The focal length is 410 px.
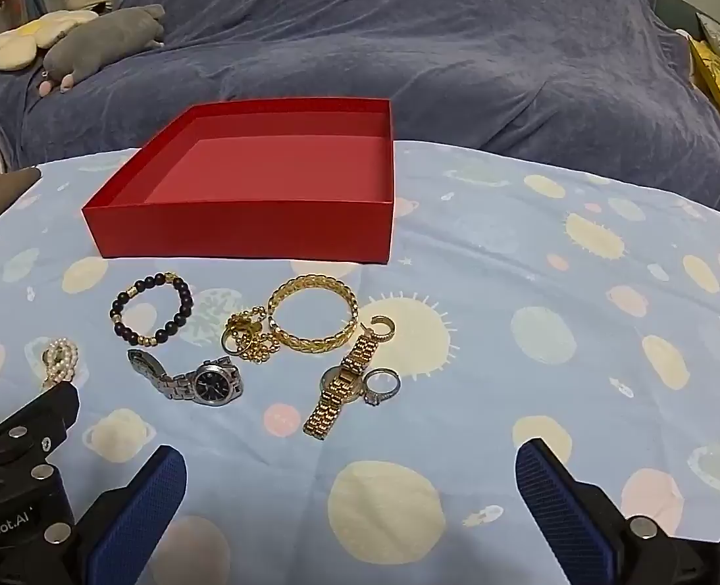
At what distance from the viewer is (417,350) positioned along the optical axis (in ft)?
0.760

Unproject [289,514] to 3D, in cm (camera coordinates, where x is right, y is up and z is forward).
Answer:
(-3.1, -9.9, 16.0)

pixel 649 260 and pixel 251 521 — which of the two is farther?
pixel 649 260

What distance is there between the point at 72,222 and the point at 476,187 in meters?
0.405

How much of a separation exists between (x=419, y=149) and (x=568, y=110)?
57.8 centimetres

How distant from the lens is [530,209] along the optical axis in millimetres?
352

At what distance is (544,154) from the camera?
80.2 centimetres

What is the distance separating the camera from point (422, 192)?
358 mm

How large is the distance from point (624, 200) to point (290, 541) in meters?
0.472

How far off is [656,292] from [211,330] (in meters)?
0.350

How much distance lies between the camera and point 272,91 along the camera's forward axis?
79.6 centimetres

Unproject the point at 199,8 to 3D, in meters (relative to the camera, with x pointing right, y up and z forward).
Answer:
(-0.543, 1.013, 1.082)

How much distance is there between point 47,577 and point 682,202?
0.642m

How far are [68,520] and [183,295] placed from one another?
19.1 cm

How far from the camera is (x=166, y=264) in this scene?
284mm

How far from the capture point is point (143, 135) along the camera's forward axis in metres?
0.844

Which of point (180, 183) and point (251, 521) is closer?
point (251, 521)

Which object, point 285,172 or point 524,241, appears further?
point 285,172

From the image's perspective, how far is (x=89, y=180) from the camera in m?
0.400

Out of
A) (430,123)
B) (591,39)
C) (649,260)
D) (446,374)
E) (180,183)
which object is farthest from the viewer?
(591,39)

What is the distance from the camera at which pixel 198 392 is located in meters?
0.198

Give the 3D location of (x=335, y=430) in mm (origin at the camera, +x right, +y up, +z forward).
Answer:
(-12, -68, 193)

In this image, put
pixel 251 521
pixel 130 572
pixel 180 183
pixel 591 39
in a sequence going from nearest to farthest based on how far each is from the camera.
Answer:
pixel 130 572 → pixel 251 521 → pixel 180 183 → pixel 591 39
